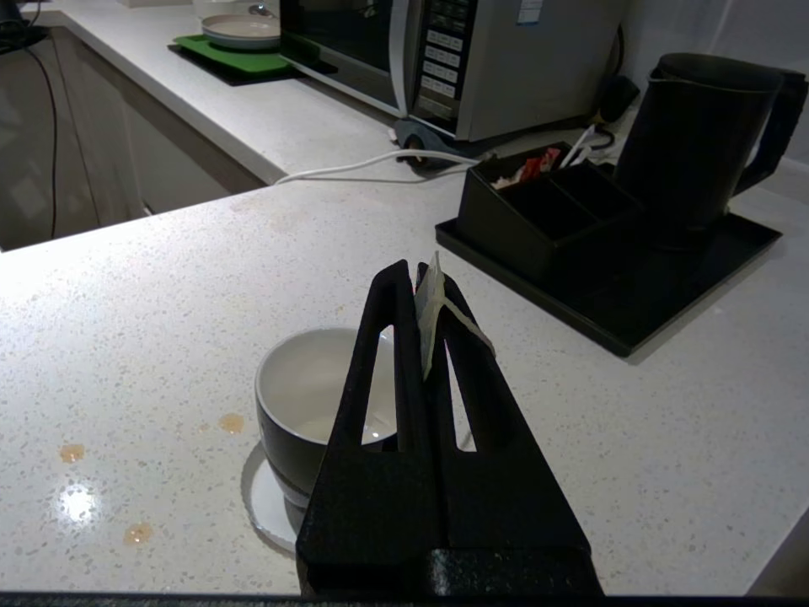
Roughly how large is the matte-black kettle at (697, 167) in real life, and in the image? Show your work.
Real size: about 19.8 cm
Opposite edges: (668, 245), (738, 61)
Size in pixels = sqrt((738 - 668)^2 + (245 - 61)^2) = 197 px
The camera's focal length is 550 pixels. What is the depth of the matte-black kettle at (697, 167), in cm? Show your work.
Distance from the camera = focal length * real size / size in pixels = 550 * 19.8 / 197 = 55.3 cm
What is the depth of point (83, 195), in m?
1.716
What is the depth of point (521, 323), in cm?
51.0
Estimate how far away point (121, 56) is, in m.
1.117
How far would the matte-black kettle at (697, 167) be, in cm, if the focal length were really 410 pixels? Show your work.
Distance from the camera = focal length * real size / size in pixels = 410 * 19.8 / 197 = 41.2 cm
